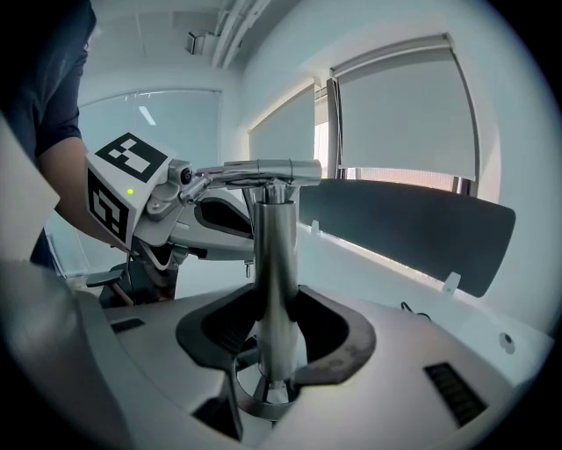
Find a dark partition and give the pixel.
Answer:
(413, 229)

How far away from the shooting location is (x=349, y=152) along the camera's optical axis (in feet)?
2.235

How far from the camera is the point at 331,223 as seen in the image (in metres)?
0.558

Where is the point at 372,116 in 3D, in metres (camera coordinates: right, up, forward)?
(0.492, 0.565, 0.506)

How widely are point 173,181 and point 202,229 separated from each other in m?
0.060

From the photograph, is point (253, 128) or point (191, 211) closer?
point (191, 211)

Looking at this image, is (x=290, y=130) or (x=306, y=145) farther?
(x=290, y=130)

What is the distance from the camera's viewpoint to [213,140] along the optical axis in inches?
59.57

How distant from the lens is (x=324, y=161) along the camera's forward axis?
2.765 ft

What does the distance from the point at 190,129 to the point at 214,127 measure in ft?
1.084

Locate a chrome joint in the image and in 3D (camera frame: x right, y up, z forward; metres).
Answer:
(264,171), at (-0.008, 0.027, 0.068)

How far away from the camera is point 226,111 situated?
1.439 metres

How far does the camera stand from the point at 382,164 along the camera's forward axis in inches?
21.33

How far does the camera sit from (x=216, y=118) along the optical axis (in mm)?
1420

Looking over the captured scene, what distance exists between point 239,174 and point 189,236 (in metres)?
0.082

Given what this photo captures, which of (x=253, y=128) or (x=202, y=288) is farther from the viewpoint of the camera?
(x=253, y=128)

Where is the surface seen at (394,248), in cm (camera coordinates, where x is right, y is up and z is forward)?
(36.2, -8.2, 33.9)

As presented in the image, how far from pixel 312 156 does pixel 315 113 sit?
311 mm

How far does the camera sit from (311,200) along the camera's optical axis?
642 millimetres
